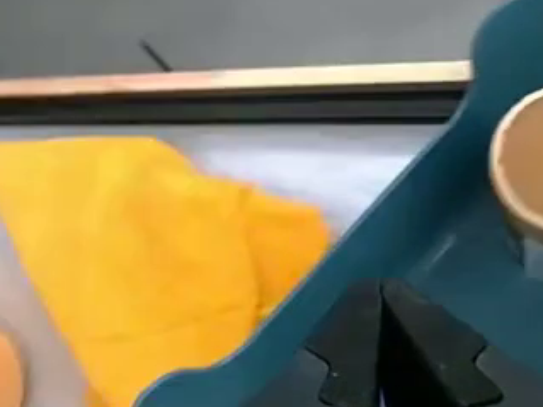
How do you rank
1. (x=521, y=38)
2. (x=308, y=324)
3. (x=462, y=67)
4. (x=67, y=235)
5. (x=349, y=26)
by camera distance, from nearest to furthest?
1. (x=521, y=38)
2. (x=308, y=324)
3. (x=462, y=67)
4. (x=67, y=235)
5. (x=349, y=26)

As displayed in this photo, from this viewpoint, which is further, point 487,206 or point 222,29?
point 222,29

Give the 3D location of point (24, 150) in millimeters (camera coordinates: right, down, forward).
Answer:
(-186, -40, 441)

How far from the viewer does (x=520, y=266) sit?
0.930 feet

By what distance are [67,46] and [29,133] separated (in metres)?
1.474

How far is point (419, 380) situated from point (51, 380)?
0.378m

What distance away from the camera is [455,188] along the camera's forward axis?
0.932 feet

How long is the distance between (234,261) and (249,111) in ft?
0.393

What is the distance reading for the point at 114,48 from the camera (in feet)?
5.632

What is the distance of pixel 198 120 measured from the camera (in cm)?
40.1

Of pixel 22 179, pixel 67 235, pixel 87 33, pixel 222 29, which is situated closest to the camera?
pixel 67 235

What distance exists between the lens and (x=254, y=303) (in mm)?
295

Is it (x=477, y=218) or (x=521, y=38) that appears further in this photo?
(x=477, y=218)

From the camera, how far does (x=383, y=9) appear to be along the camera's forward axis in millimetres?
1375

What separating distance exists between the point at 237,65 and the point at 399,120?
1.217 m

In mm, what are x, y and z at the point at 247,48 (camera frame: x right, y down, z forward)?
(-61, -419, 1513)

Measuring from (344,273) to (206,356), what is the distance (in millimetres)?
87

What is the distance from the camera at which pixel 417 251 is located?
29.8 cm

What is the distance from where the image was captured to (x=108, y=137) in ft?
1.396

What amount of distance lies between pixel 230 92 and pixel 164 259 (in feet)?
0.427

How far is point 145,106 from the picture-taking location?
420 millimetres

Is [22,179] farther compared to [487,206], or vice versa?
[22,179]

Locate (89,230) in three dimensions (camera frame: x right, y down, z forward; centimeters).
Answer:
(-11.6, 1.8, 36.8)
